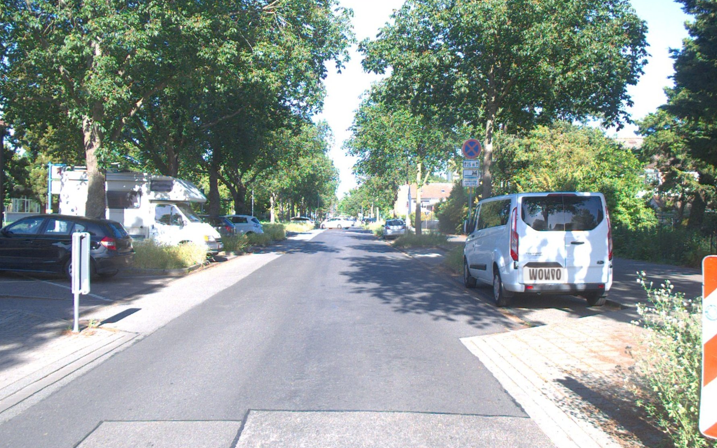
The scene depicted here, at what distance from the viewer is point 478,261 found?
13943 millimetres

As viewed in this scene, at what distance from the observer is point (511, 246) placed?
37.3 feet

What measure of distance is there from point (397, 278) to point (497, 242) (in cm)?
555

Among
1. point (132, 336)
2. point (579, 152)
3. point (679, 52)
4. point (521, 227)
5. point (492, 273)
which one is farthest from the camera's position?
point (579, 152)

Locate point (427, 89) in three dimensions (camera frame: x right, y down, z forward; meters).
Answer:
(2.22, -4.15, 20.99)

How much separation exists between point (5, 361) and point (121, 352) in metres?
1.24

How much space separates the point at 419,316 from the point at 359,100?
27.5 m

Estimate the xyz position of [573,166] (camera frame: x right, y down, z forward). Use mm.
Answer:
(10910, -2766, 33074)

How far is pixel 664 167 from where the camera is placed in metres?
35.3

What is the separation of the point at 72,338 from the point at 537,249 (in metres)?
7.31

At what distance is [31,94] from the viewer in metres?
23.2

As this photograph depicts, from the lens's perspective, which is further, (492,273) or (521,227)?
(492,273)

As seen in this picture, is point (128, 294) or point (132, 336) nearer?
point (132, 336)

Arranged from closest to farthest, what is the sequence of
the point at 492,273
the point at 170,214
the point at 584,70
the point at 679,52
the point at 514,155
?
the point at 492,273
the point at 679,52
the point at 584,70
the point at 170,214
the point at 514,155

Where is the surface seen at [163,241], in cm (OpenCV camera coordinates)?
(-627, 53, 2095)

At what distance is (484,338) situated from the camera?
8.71 meters

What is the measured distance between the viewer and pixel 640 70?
66.4 ft

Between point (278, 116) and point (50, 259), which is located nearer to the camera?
point (50, 259)

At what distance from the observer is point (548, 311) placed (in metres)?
11.6

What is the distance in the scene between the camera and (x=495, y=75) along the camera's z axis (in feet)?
74.6

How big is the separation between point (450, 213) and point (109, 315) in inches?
1944

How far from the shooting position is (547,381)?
20.9 ft

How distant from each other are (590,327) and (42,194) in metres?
43.3
